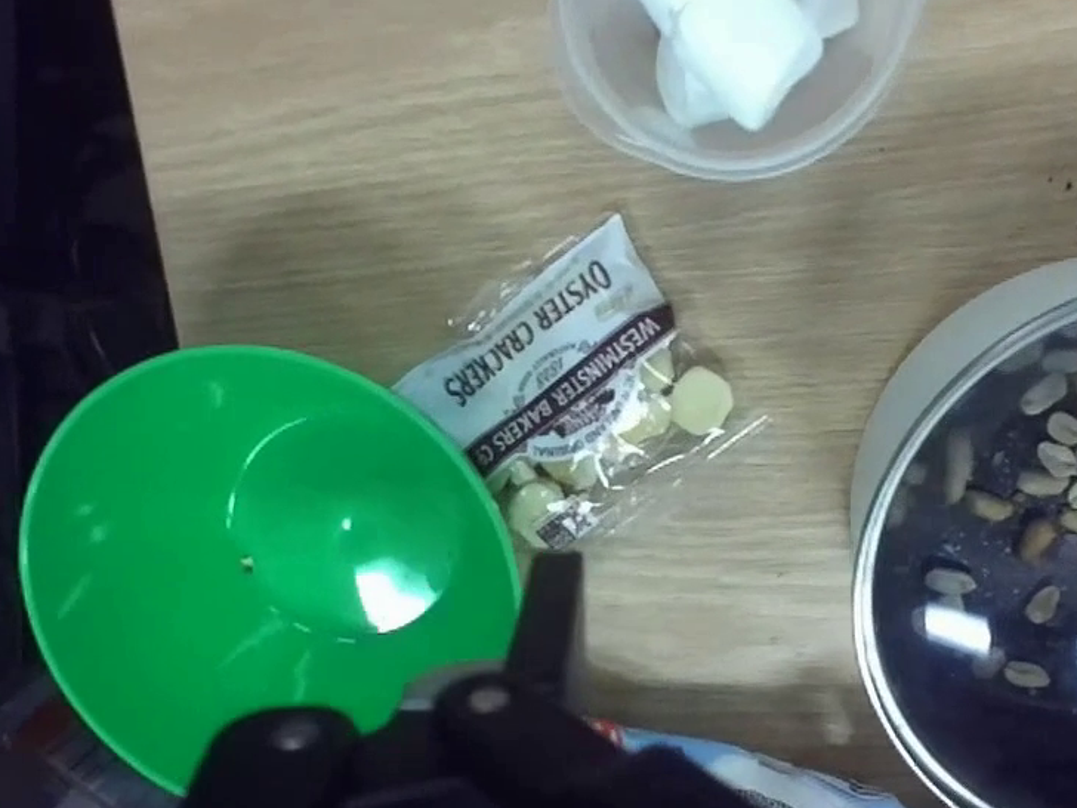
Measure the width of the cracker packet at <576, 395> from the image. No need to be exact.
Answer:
roughly 3 inches
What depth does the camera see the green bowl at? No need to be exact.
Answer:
roughly 16 inches
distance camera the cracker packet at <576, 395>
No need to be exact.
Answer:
roughly 14 inches
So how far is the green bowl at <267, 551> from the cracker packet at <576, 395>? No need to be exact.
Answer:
roughly 5 inches
